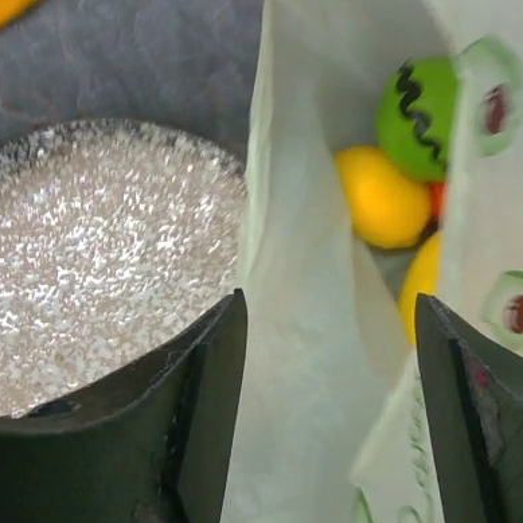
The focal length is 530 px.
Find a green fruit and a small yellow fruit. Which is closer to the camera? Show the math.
Green fruit: at (418, 98), depth ~ 34.1 cm
Small yellow fruit: at (389, 203), depth ~ 37.8 cm
Compare the depths: 34.1 < 37.8
Closer to the camera: green fruit
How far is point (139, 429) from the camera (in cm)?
7.0
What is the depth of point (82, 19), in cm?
40.9
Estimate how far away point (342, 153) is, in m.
0.393
